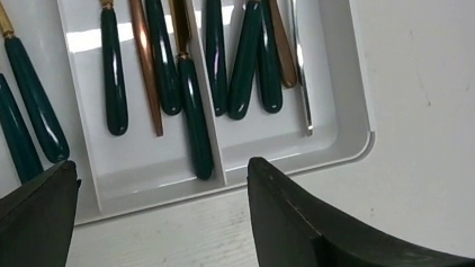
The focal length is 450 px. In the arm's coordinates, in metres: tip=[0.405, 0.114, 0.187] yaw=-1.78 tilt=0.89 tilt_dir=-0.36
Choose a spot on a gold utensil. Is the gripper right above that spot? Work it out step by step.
Gold utensil: at (202, 156)
Where the gripper would land: (130, 141)
Error right in the picture ~ 0.046 m
Error up in the picture ~ -0.010 m
Picture right, in the arm's axes = (cos(yaw), sin(yaw)) = (cos(-1.78), sin(-1.78)) = (-0.208, -0.978)
Picture up, in the arm's axes = (-sin(yaw), cos(yaw)) = (0.978, -0.208)
Move = error right * picture right + error up * picture up = 0.046 * (-0.208, -0.978) + (-0.010) * (0.978, -0.208) = (-0.019, -0.043) m
Goal = tip + move = (0.405, 0.114) + (-0.019, -0.043) = (0.386, 0.071) m
Distance to move = sqrt((-0.019)**2 + (-0.043)**2) = 0.047 m
Lined up (within 0.02 m)? 0.047 >= 0.02, so no
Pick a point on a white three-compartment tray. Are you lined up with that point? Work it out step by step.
White three-compartment tray: at (134, 170)
Where the gripper would land: (130, 141)
Error right in the picture ~ 0.002 m
Error up in the picture ~ -0.020 m
Picture right, in the arm's axes = (cos(yaw), sin(yaw)) = (cos(-1.78), sin(-1.78)) = (-0.208, -0.978)
Picture up, in the arm's axes = (-sin(yaw), cos(yaw)) = (0.978, -0.208)
Move = error right * picture right + error up * picture up = 0.002 * (-0.208, -0.978) + (-0.020) * (0.978, -0.208) = (-0.020, 0.002) m
Goal = tip + move = (0.405, 0.114) + (-0.020, 0.002) = (0.385, 0.116) m
Distance to move = sqrt((-0.020)**2 + 0.002**2) = 0.02010 m
Lined up (within 0.02 m)? 0.02010 >= 0.02, so no
